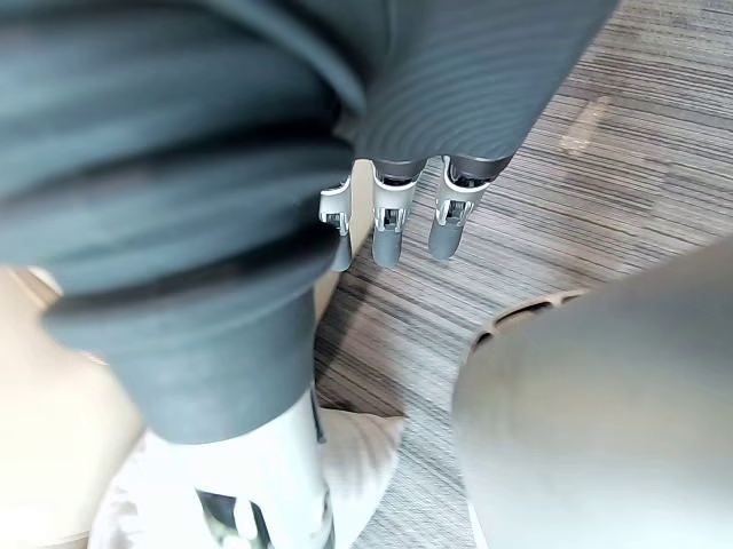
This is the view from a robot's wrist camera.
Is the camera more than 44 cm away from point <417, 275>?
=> yes
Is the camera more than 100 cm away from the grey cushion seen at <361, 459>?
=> no
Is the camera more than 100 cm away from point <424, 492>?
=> no
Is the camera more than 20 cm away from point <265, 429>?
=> no
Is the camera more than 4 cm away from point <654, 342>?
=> yes
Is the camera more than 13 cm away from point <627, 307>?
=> no
